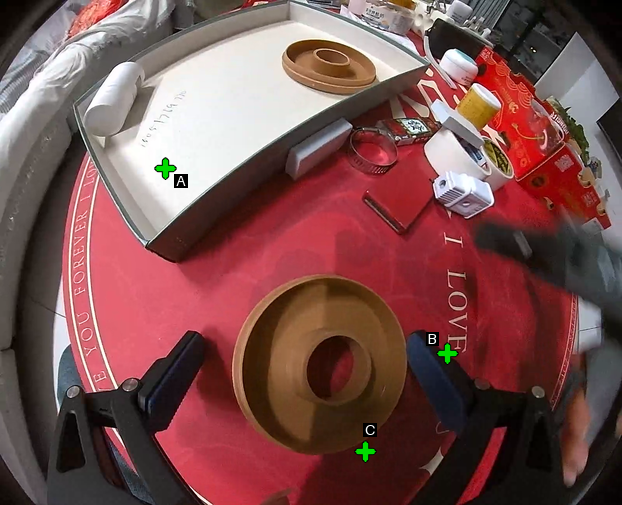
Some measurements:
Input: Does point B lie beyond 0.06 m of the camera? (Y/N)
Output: Y.
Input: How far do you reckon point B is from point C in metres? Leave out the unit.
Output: 0.078
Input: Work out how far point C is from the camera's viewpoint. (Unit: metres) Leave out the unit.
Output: 0.104
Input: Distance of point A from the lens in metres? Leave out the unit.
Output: 0.127
